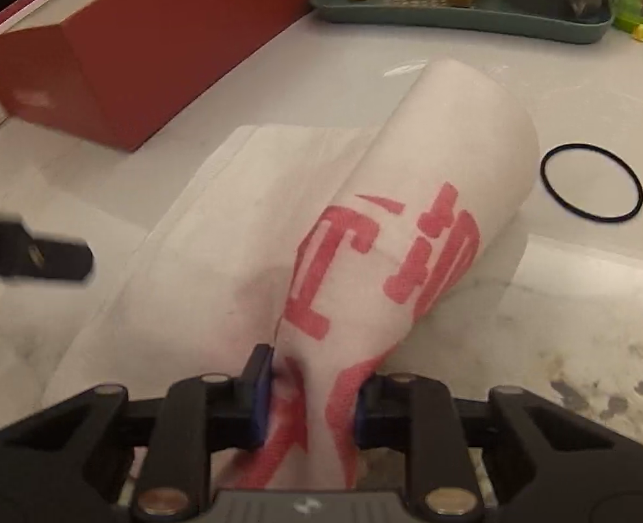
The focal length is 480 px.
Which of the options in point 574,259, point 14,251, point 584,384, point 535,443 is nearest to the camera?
point 535,443

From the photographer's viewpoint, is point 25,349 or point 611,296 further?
point 25,349

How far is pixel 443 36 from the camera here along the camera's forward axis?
33.8cm

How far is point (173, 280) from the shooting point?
231 mm

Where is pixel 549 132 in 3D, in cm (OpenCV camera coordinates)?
(13.0, -7.3, 24.9)

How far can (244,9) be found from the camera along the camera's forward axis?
0.352m

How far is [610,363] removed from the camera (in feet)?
0.530

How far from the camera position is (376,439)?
9.7 cm

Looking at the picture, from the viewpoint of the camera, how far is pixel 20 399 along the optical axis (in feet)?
0.679

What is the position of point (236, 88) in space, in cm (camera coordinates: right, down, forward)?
(-6.4, -13.1, 34.7)

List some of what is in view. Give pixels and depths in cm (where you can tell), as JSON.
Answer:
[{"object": "black rubber band", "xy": [591, 181]}, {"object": "green tray", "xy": [460, 13], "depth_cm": 32.9}, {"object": "shopping bag", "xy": [407, 221], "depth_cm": 14.3}]

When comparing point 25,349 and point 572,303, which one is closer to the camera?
point 572,303

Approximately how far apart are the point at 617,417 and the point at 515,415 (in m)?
0.103

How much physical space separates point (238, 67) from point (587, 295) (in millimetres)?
311

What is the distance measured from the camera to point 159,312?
22.1 centimetres

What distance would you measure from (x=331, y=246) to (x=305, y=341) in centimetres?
3.0

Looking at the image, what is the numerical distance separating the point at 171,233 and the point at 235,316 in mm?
70

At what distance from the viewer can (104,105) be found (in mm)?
285
